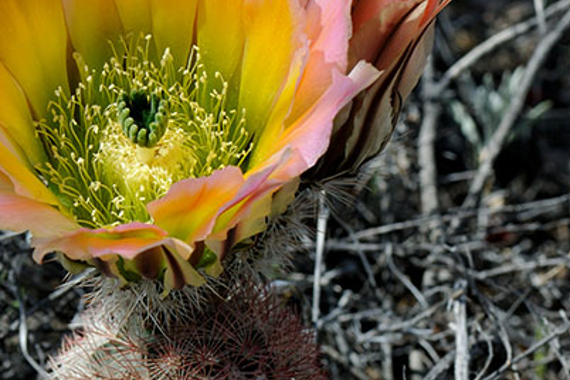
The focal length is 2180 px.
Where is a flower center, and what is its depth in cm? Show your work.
Position in the image: (138, 133)
Endpoints: (41, 177), (228, 91)
Size in the image = sqrt((228 - 41)**2 + (177 - 91)**2) = 206 px
True size ~ 3.6 cm
Distance from the camera = focal length * true size / size in the image = 2180 * 3.6 / 206 = 38.1 cm
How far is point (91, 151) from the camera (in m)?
0.379
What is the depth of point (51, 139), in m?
0.379
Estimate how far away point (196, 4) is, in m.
0.378
